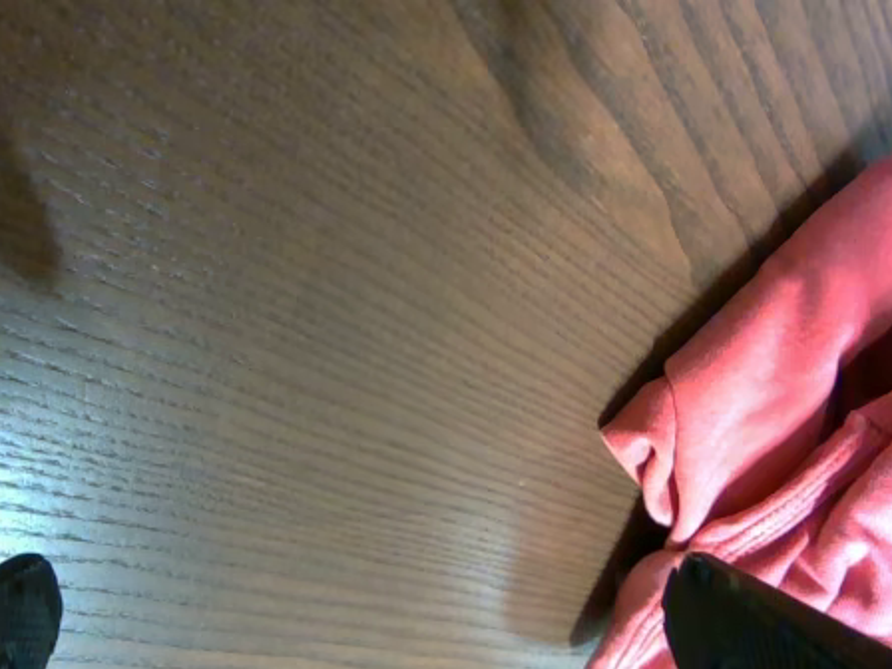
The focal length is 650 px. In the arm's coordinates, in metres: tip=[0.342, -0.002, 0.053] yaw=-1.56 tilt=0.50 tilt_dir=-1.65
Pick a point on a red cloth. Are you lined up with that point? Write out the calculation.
Red cloth: at (805, 446)
Where the gripper would land: (223, 384)
Gap right in the image: about 0.177 m
Gap up in the image: about -0.050 m
Image right, in the arm's axes = (cos(yaw), sin(yaw)) = (cos(-1.56), sin(-1.56)) = (0.011, -1.000)
Image up, in the arm's axes = (-sin(yaw), cos(yaw)) = (1.000, 0.011)
Move = gap right * image right + gap up * image up = 0.177 * (0.011, -1.000) + (-0.050) * (1.000, 0.011) = (-0.048, -0.178) m
New position = tip + move = (0.342, -0.002) + (-0.048, -0.178) = (0.294, -0.180) m
Length of the move = sqrt((-0.048)^2 + (-0.178)^2) = 0.184 m
Lined up (within 0.02 m)? 0.184 >= 0.02, so no
